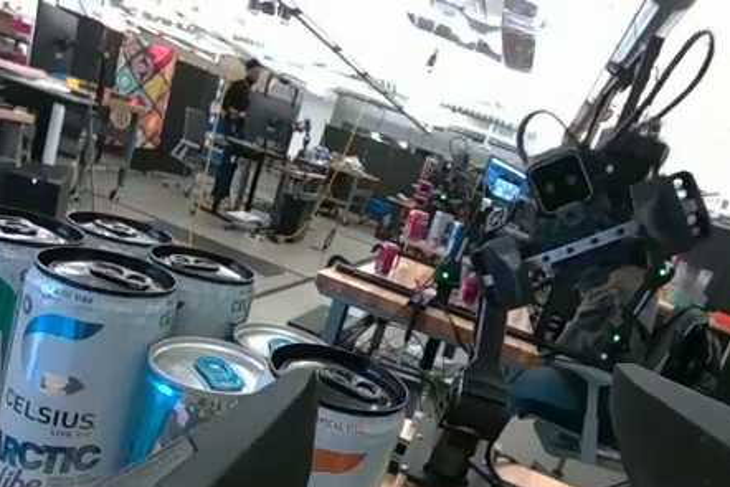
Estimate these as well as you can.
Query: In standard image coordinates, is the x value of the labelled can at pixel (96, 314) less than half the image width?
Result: yes
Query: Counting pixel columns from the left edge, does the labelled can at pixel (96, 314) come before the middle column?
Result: yes
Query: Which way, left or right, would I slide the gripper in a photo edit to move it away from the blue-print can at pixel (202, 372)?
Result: right
